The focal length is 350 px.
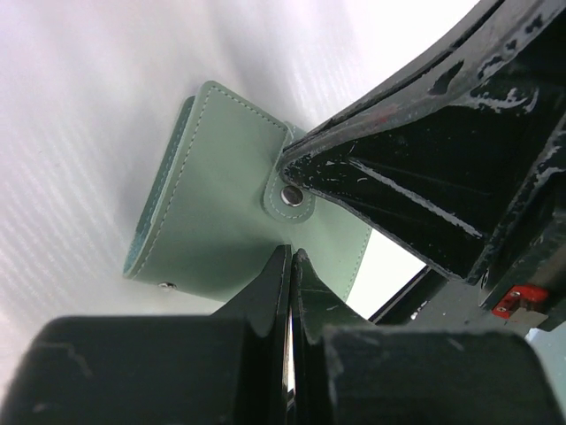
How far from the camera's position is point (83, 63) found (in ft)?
0.384

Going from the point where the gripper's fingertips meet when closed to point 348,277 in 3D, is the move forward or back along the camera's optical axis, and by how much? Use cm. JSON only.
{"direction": "forward", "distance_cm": 2.1}

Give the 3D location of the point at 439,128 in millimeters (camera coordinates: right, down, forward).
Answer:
(40, -22, 89)

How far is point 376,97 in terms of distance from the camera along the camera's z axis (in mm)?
110

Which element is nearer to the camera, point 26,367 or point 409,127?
point 26,367

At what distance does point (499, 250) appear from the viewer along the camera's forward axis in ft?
0.311

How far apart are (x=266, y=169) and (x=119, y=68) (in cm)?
6.4

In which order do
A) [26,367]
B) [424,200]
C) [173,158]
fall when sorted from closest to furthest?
[26,367]
[424,200]
[173,158]

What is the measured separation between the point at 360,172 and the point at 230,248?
0.194 ft

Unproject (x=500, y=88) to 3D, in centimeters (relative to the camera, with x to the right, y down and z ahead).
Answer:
(4.2, -2.5, 6.8)

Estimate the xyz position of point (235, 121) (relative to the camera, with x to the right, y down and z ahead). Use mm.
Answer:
(-20, -35, 132)

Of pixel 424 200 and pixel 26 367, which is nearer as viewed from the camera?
pixel 26 367

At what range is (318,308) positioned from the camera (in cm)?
8.3

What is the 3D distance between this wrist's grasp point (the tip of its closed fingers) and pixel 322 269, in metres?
0.020

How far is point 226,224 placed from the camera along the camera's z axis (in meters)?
0.136

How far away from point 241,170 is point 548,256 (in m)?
0.100

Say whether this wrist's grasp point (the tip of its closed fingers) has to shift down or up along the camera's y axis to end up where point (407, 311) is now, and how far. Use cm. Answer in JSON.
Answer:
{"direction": "down", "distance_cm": 4.5}

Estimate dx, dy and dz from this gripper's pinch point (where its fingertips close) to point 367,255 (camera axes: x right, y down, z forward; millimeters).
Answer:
(45, 5, 49)

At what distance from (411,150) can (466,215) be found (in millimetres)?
24

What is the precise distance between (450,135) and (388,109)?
1.8 centimetres

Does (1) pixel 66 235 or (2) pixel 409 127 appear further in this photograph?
(1) pixel 66 235

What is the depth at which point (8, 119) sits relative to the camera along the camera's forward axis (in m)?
0.107

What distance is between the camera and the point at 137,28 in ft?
0.410

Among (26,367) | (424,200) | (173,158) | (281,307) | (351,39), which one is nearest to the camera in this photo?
(26,367)

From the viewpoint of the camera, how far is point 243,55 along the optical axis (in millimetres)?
148

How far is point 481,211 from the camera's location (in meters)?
0.097
